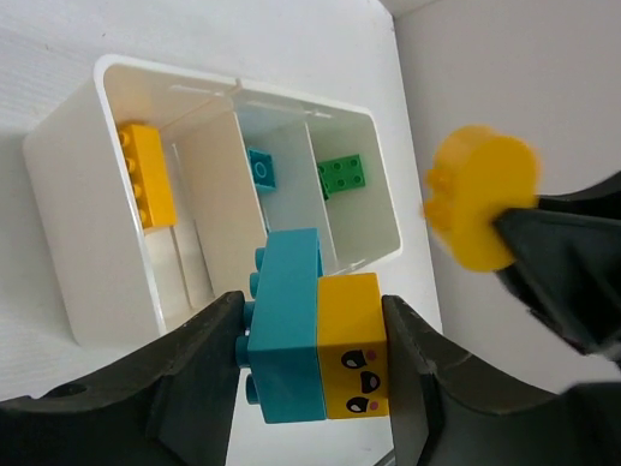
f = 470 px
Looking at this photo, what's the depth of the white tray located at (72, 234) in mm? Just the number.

246

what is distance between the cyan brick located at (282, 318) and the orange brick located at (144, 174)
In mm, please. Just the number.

192

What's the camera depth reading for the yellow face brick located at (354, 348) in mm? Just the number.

122

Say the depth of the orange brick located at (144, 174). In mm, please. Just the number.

291

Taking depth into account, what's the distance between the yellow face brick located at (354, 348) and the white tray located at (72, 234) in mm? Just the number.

184

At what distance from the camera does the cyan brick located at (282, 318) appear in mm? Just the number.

133

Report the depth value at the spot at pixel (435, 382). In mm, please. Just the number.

77

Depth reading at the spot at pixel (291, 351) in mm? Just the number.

123

